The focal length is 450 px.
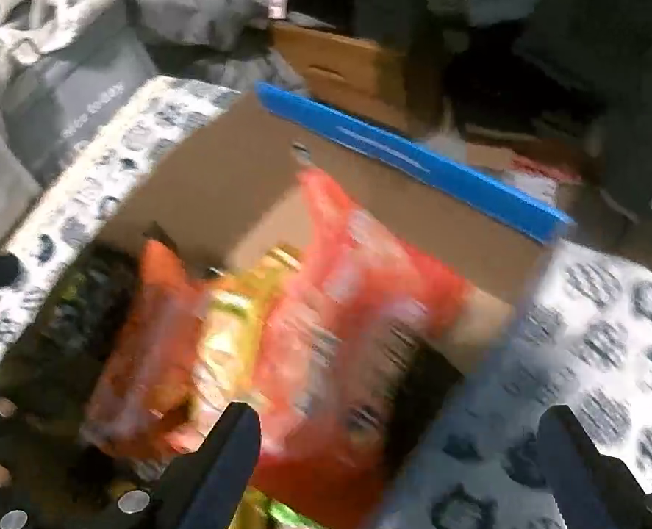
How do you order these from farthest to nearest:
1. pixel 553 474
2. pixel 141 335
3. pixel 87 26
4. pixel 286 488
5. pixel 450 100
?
pixel 450 100, pixel 87 26, pixel 141 335, pixel 286 488, pixel 553 474

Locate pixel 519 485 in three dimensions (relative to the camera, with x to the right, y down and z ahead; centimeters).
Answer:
(10.6, 12.5, 21.7)

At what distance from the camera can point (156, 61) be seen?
28.89 inches

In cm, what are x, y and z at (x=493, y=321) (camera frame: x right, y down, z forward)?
(11.0, 3.7, 28.3)

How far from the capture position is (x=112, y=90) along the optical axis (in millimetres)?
514

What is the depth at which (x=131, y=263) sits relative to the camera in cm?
26.6

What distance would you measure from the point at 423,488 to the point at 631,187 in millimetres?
314

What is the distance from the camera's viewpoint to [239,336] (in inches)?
8.24

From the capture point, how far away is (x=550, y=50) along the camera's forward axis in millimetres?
435

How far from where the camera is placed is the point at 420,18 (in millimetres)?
502

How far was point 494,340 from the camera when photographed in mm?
277

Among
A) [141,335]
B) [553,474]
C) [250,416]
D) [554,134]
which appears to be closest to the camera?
[553,474]

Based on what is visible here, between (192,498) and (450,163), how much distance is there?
0.192m

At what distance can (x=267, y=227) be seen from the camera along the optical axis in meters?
0.371

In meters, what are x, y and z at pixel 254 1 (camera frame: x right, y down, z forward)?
(-0.151, -0.492, 0.745)

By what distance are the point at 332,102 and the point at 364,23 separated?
0.362m

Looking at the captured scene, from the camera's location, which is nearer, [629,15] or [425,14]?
[629,15]

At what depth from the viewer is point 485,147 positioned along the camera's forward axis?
718 mm

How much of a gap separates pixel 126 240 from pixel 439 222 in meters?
0.200

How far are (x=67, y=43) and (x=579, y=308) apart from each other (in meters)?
0.575

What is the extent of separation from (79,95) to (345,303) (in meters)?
0.501

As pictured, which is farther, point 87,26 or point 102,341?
point 87,26
